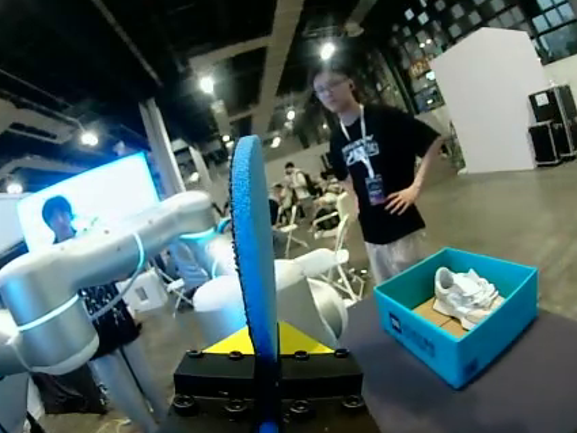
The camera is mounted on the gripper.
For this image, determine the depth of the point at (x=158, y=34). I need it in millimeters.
about 3761 millimeters

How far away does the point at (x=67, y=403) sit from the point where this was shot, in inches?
about 65.8 inches

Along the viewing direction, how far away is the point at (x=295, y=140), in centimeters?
about 674.8 centimeters

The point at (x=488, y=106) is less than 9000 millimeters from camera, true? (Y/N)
Y

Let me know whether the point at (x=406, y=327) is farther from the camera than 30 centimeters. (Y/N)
Y

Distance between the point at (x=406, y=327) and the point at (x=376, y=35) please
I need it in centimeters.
about 746.5 centimeters

